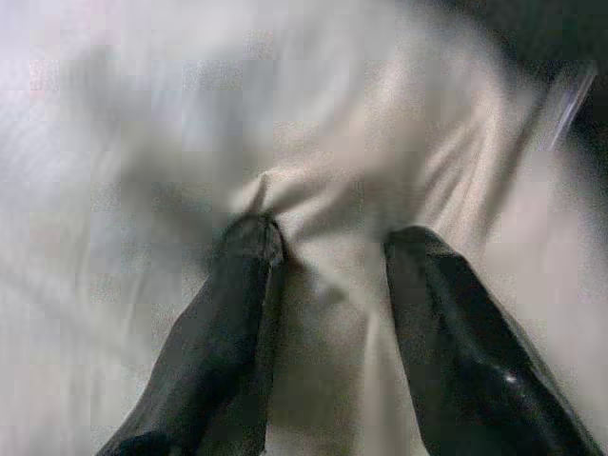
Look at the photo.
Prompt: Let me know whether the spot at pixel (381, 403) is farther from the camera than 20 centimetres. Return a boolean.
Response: false

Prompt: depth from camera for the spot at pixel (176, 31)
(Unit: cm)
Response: Approximately 8.5 centimetres.

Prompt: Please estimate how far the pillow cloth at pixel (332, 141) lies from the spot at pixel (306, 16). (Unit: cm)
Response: ~3.0 centimetres

